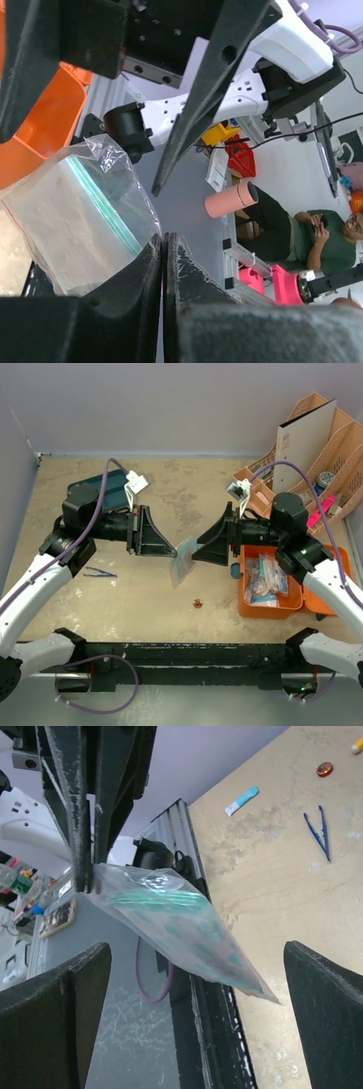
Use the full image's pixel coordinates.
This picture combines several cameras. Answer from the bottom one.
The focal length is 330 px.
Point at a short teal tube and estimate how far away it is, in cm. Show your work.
Pixel: (242, 799)
Endpoints: (226, 814), (257, 788)
Size in pixels = √((257 − 226)² + (814 − 788)²) = 40 px
Actual size ≈ 7.6 cm
Distance = focal length × actual size / size in pixels = 330 × 7.6 / 40 = 62.7 cm
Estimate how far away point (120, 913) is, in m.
0.153
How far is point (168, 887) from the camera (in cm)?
14.5
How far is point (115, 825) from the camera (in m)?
0.188
